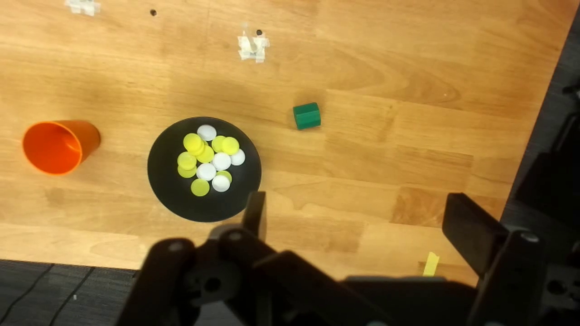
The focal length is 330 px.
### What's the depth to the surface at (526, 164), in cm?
I'd say 142.1 centimetres.

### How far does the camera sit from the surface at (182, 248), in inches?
It's roughly 4.2 inches from the lens.

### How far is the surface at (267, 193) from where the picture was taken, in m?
About 0.595 metres.

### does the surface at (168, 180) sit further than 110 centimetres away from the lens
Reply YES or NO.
NO

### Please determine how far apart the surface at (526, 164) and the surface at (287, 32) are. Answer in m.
1.369 metres

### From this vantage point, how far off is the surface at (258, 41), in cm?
52.2 centimetres from the camera.

